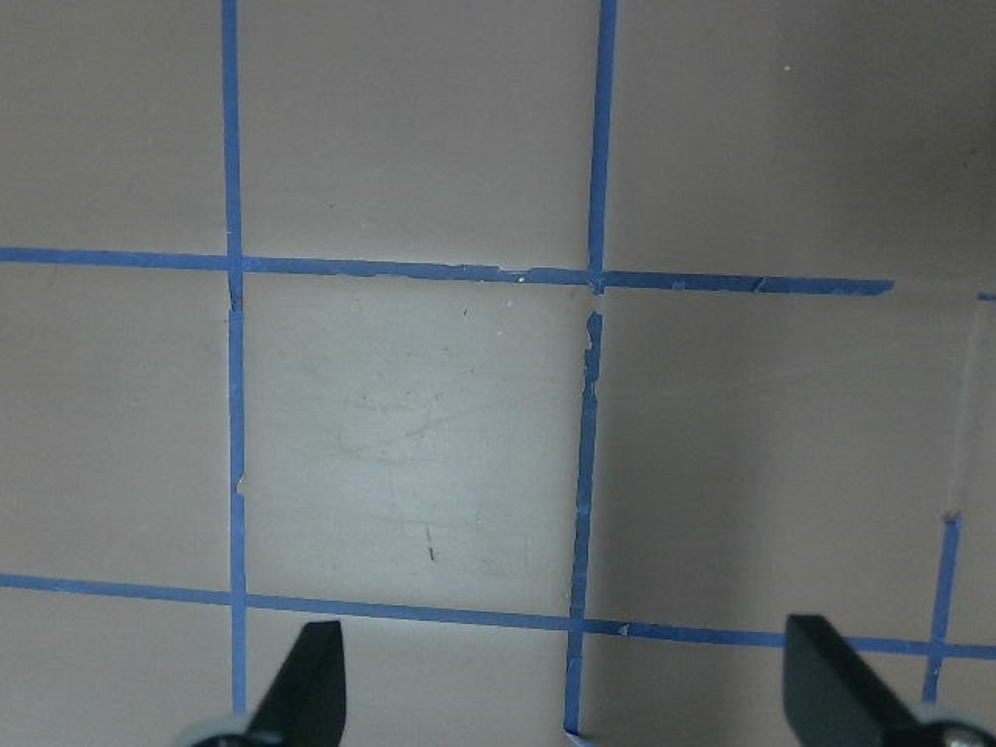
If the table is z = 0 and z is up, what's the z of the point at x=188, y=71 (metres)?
Its height is 0.000 meters.
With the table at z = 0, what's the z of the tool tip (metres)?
The tips are 0.319 meters up.
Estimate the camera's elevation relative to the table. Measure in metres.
The camera is at 0.469 meters.
